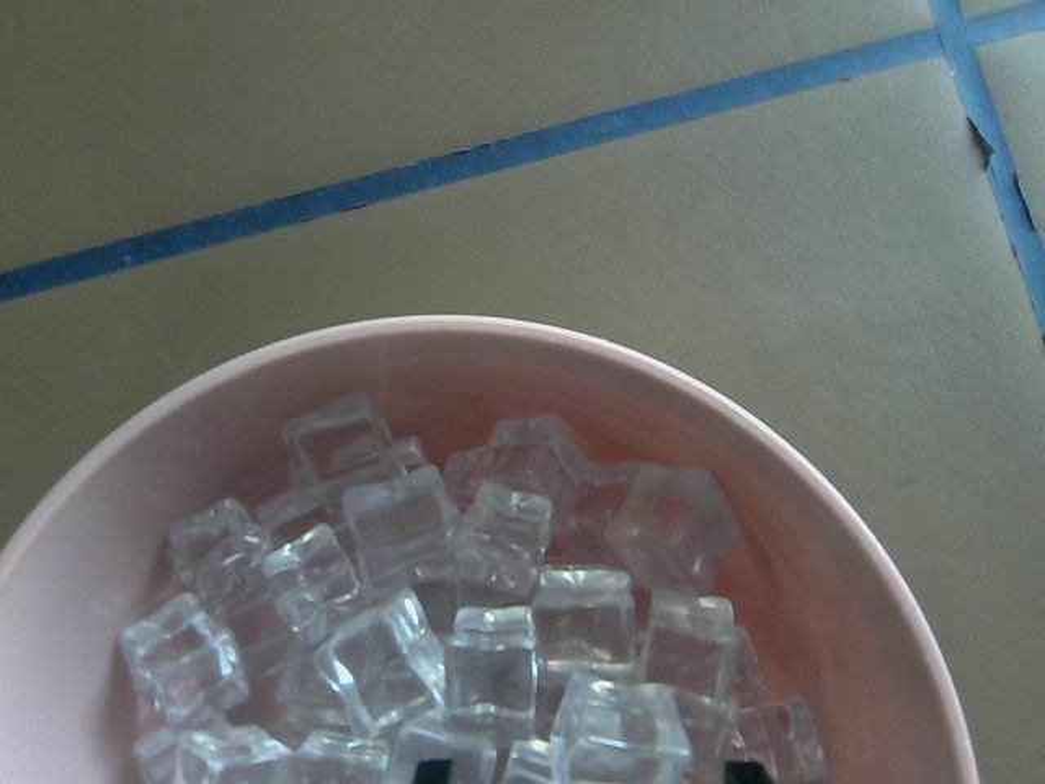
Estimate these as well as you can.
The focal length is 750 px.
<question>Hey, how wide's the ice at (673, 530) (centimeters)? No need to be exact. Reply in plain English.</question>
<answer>The width across the ice at (673, 530) works out to 3 cm.</answer>
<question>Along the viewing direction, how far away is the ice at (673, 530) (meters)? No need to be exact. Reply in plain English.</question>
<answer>The distance between the lens and the ice at (673, 530) is 0.18 m.</answer>
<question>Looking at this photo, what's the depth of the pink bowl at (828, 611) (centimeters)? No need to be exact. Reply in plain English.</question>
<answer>The depth of the pink bowl at (828, 611) is 17 cm.</answer>
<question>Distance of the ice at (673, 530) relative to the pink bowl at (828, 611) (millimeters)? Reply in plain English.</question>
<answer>Taking depth into account, the pink bowl at (828, 611) and the ice at (673, 530) are 38 mm apart.</answer>
